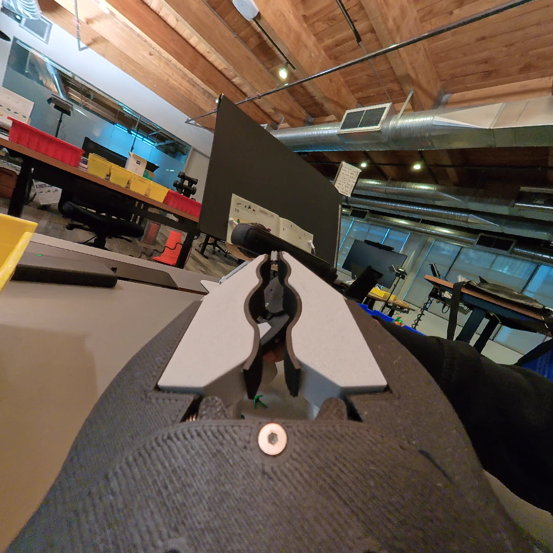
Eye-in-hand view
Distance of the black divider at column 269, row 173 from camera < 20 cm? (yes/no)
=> no
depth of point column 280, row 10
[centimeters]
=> roughly 276.2 cm
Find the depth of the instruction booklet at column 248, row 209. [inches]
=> roughly 19.7 in
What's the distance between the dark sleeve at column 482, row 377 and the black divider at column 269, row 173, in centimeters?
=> roughly 51.3 cm
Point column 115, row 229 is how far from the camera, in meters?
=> roughly 1.856 m
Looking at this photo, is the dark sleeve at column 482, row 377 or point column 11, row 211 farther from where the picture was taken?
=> point column 11, row 211
